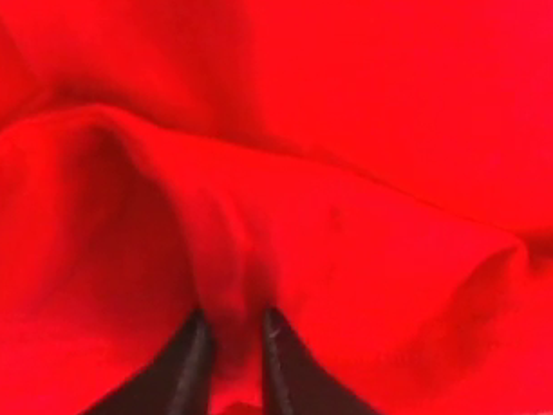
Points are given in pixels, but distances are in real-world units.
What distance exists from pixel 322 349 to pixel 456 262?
3.4 cm

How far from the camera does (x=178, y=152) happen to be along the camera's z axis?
0.393ft

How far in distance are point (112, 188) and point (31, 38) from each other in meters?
0.030

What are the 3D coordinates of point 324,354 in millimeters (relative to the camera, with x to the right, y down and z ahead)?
(10, 32, 155)

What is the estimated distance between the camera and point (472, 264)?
6.06 inches

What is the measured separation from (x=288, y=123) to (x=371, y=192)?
22 mm

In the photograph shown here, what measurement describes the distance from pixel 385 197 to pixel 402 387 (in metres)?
0.046

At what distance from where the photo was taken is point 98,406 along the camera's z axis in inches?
3.56

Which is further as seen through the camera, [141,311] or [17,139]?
[141,311]

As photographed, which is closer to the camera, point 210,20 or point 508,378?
point 210,20

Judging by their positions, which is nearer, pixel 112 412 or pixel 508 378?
pixel 112 412

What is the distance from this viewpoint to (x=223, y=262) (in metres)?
0.132

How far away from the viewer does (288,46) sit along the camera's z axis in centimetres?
12.2

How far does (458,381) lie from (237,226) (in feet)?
0.208

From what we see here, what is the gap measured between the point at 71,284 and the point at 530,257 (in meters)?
0.099

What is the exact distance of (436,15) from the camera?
0.127 meters

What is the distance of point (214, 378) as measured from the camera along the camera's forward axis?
0.483ft

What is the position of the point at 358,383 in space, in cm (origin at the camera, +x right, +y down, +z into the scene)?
(1.8, 3.9, 15.8)

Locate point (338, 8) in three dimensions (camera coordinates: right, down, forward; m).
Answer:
(0.010, -0.034, 0.122)

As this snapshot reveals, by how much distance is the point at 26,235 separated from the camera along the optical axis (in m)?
0.122

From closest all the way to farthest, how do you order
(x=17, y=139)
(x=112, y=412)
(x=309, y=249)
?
(x=112, y=412)
(x=17, y=139)
(x=309, y=249)

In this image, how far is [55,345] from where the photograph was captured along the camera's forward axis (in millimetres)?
135

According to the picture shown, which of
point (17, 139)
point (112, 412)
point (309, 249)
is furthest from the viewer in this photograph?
point (309, 249)
